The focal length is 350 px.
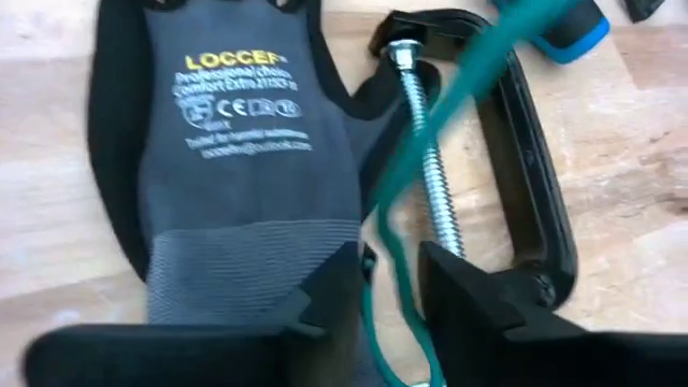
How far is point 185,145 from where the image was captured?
109 millimetres

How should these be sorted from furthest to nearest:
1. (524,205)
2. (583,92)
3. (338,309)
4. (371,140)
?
(583,92) > (524,205) > (371,140) > (338,309)

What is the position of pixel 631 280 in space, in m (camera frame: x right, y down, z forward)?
(0.152, 0.045, 0.184)

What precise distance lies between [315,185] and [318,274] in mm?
42

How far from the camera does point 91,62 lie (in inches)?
4.62

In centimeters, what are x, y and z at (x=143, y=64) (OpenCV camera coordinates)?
(-6.8, -4.4, 11.5)

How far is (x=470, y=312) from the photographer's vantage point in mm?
66

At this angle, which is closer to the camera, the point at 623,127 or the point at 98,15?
the point at 98,15

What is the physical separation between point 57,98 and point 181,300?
0.279 feet

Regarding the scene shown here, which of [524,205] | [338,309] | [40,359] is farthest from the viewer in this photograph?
[524,205]

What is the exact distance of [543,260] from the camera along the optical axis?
151 mm

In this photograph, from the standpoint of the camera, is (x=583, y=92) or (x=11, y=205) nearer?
(x=11, y=205)

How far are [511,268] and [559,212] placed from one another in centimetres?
3.7

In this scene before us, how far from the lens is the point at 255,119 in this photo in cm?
11.7

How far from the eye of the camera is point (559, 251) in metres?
0.150

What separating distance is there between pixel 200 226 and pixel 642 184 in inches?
9.72

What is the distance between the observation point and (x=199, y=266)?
0.339ft

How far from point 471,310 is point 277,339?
0.044 m

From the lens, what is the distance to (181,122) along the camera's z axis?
0.111 m

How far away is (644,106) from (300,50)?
0.239 meters

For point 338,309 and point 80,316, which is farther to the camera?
point 80,316

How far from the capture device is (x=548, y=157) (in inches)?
6.63

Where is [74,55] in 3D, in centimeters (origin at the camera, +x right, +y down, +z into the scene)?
(-9.9, -5.1, 12.5)
